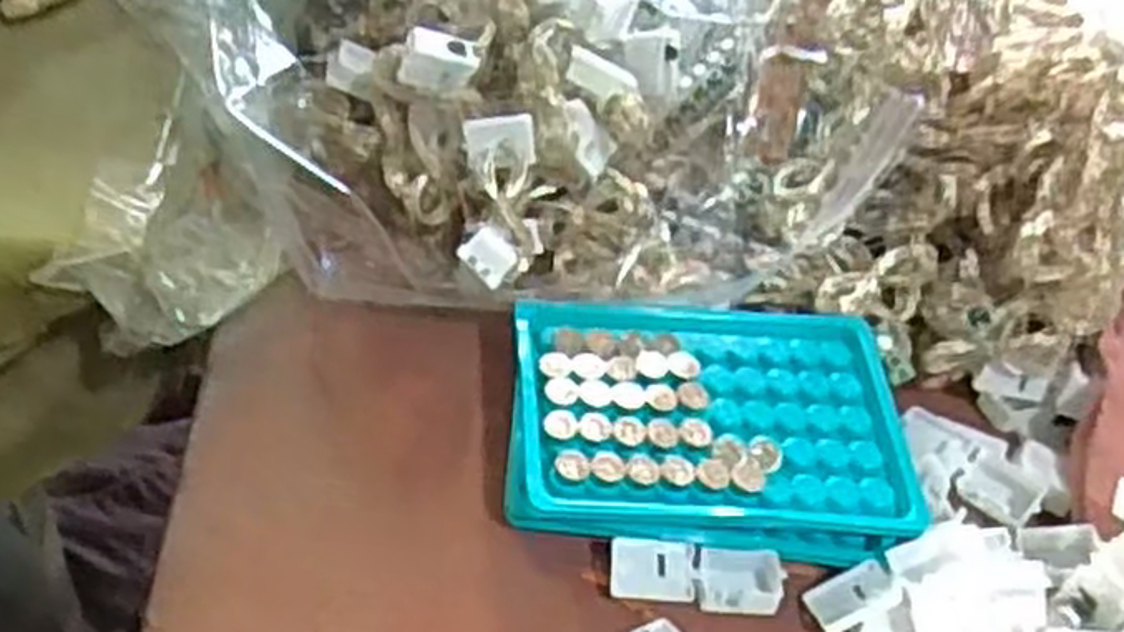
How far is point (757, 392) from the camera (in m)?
0.415
